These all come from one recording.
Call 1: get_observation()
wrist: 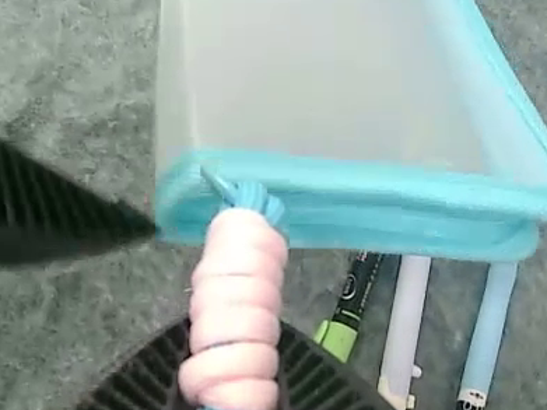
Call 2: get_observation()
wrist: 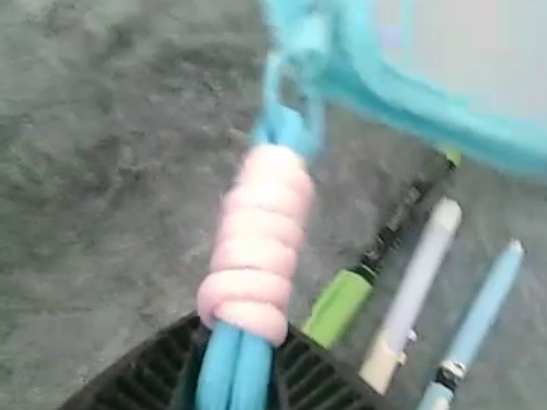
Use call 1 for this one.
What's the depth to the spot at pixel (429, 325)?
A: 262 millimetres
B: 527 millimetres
A: 262 millimetres

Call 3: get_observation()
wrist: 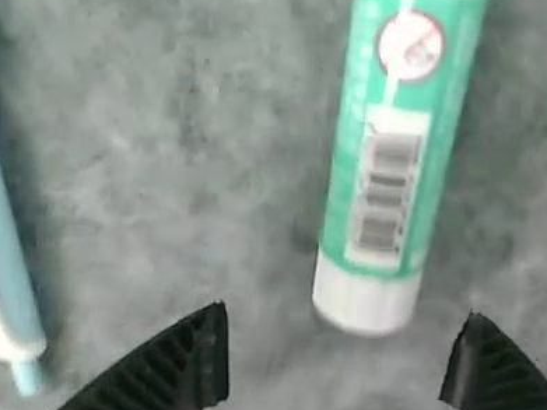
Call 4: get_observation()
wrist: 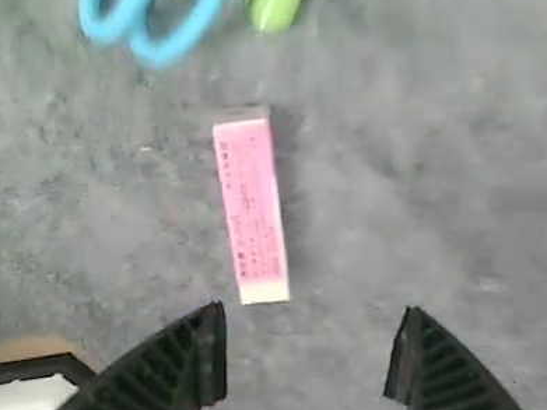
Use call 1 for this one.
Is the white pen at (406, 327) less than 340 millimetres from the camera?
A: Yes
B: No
A: Yes

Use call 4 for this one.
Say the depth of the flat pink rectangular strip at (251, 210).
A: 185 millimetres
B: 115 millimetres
A: 185 millimetres

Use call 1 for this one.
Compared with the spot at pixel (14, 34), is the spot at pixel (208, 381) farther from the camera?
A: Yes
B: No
B: No

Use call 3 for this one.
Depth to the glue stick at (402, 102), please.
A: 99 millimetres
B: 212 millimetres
A: 99 millimetres

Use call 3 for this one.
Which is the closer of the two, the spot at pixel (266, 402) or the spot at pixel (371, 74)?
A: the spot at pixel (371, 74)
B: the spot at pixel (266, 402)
A: the spot at pixel (371, 74)

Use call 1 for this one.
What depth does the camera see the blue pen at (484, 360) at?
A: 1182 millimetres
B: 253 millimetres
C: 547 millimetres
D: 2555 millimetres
B: 253 millimetres

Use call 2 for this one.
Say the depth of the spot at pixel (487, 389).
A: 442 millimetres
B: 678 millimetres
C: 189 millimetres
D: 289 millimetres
D: 289 millimetres

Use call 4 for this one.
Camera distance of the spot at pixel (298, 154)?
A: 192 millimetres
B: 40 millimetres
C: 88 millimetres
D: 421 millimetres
A: 192 millimetres

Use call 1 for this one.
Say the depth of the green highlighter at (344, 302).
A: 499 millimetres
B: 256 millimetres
B: 256 millimetres

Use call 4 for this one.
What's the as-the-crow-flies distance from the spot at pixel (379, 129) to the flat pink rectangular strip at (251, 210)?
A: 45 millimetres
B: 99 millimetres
A: 45 millimetres

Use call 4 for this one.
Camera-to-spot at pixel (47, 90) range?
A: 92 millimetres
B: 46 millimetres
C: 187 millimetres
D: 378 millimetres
C: 187 millimetres

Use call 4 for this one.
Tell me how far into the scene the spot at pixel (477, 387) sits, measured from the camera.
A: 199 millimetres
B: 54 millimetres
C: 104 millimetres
C: 104 millimetres

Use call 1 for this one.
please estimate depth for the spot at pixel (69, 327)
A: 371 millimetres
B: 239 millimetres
B: 239 millimetres

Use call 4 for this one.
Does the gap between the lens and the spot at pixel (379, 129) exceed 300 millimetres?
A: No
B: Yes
A: No

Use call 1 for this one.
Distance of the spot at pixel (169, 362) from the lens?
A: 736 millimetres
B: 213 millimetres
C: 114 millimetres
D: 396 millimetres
C: 114 millimetres

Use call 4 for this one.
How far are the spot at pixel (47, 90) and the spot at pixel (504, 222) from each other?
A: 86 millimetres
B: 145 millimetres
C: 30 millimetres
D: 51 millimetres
B: 145 millimetres

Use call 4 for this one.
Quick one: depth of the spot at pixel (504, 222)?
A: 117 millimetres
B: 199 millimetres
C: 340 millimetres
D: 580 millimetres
B: 199 millimetres

